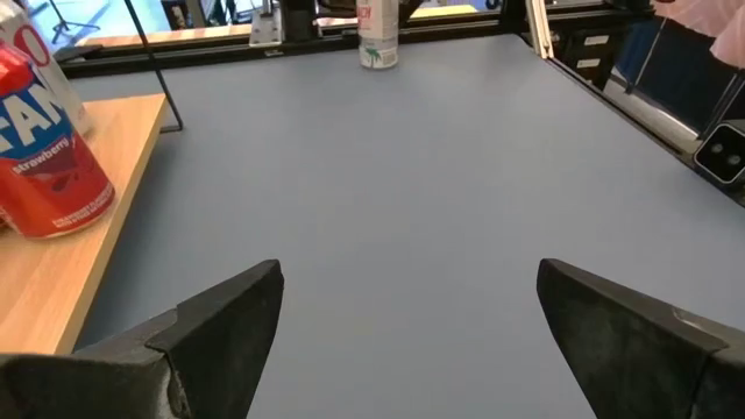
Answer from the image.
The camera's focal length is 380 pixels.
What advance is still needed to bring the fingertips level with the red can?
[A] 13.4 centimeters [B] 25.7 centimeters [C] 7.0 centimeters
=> [A] 13.4 centimeters
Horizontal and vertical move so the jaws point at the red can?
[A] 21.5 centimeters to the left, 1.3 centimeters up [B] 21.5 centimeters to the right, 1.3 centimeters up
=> [A] 21.5 centimeters to the left, 1.3 centimeters up
